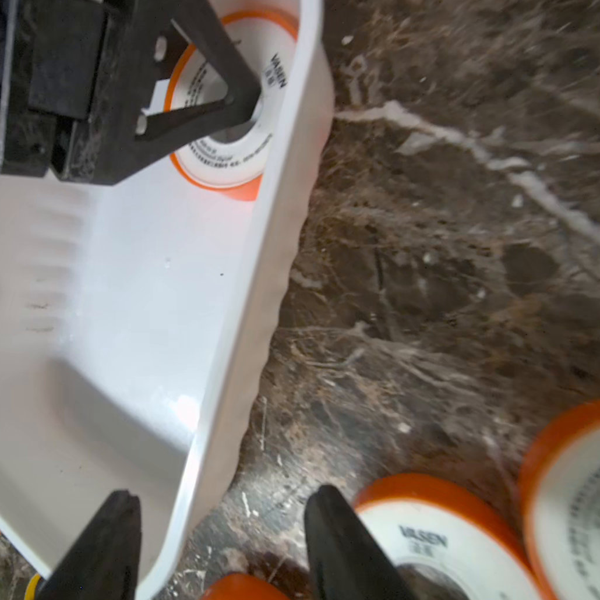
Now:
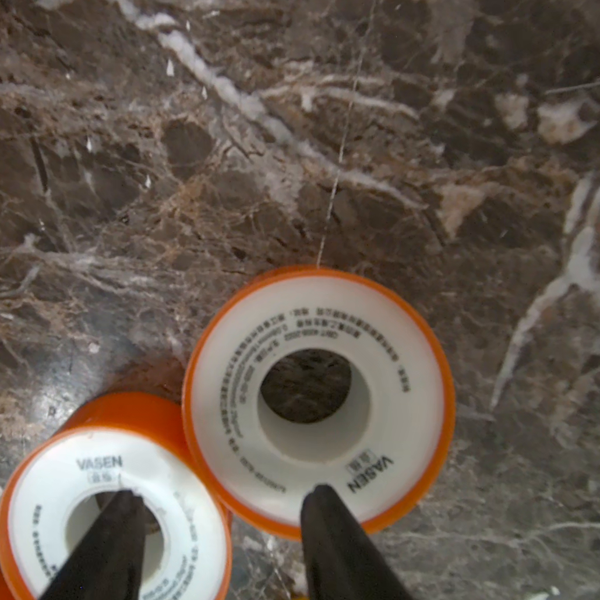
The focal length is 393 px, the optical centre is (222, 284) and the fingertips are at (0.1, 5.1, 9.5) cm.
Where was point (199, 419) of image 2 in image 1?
[542, 529]
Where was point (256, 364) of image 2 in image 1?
out of view
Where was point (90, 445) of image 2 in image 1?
[415, 517]
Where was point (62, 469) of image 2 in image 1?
[382, 529]
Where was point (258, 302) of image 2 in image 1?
out of view
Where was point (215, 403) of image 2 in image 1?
[562, 520]
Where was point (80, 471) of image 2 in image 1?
[402, 537]
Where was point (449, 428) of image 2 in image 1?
out of view
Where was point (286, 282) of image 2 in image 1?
out of view
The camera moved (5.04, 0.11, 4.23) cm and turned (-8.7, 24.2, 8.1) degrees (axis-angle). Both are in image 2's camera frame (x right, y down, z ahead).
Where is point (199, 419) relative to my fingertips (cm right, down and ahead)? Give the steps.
In image 1: (542, 529)
Lens distortion: small
Corrected for the turn = (542, 529) rotated by (8.7, -24.2, -8.1) degrees = (335, 389)
Shift in x = 335 - 199 = 136 px
Pixels from centre = 335 - 222 = 113 px
Depth = (focal length * move right - pixels from centre * move ahead) / shift = (393 * 5.04 - 113 * 4.23) / 136 = (1980.72 - 477.99) / 136 = 1502.73 / 136 = 11.0 cm
Right of the camera ~ -0.6 cm
Down from the camera ~ 3.5 cm
Offset = (right, down, depth) - fingertips = (-0.6, 3.5, 11.0) - (0.1, 5.1, 9.5) = (-0.7, -1.6, 1.5) cm
Would closing now pinch that exact spot? no
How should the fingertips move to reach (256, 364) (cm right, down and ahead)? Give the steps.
In image 1: out of view, so can't triangulate
Depth by eye ~ 11.0 cm
Right of the camera = (x - centre x) * depth / focal length = (256 - 222) * 11.0 / 393 = 1.0 cm
Down from the camera = (y - centre y) * depth / focal length = (364 - 284) * 11.0 / 393 = 2.2 cm
Offset = (right, down, depth) - fingertips = (1.0, 2.2, 11.0) - (0.1, 5.1, 9.5) = (0.9, -2.9, 1.5) cm
Would closing now pinch that exact spot? no
